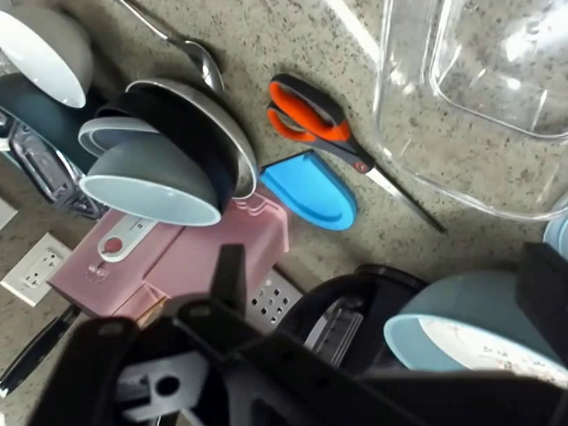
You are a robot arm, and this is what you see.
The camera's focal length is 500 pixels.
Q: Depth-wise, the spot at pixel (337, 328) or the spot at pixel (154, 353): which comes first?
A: The spot at pixel (154, 353) is in front.
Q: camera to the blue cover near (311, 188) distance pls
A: The blue cover near (311, 188) sits about 20.7 in away.
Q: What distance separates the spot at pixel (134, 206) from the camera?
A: Depth: 22.0 in.
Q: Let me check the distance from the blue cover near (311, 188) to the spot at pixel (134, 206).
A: 7.8 in or so.
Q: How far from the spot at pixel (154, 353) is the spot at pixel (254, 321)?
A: The distance is about 26.1 in.
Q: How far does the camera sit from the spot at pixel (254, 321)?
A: Estimated at 29.9 in.
